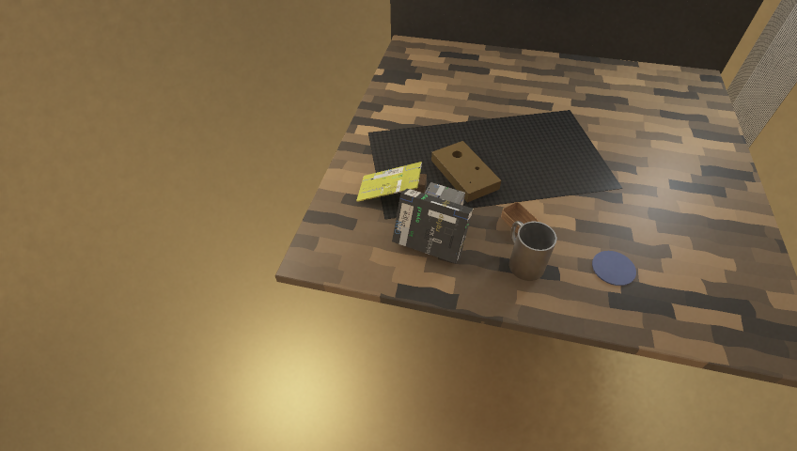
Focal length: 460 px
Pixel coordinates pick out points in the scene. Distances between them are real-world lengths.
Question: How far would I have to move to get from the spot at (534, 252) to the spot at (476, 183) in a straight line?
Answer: 30 centimetres

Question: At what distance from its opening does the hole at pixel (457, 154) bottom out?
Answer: 2 centimetres

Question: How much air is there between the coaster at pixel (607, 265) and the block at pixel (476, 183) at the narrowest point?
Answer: 30 centimetres

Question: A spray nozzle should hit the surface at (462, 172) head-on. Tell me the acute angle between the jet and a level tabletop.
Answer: 90°

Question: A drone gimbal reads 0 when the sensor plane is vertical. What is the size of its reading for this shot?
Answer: 50°

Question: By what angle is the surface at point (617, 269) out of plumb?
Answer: 90°

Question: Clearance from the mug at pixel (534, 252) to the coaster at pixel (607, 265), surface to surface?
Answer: 11 centimetres

